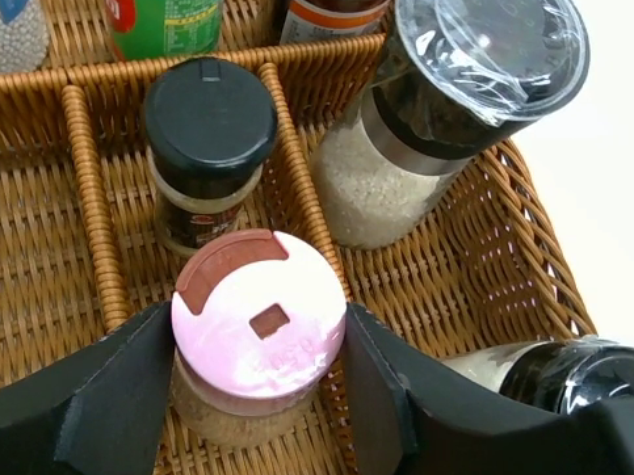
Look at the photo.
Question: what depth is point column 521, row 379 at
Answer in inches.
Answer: It's roughly 6.2 inches from the lens.

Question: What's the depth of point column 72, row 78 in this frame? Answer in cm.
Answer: Close to 19.8 centimeters.

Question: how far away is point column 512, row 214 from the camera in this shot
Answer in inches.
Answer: It's 9.4 inches away.

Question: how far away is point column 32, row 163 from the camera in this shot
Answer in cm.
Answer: Depth: 23.5 centimeters.

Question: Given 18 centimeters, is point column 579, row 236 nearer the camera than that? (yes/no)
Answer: No.

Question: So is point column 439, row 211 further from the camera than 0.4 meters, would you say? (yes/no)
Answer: No.

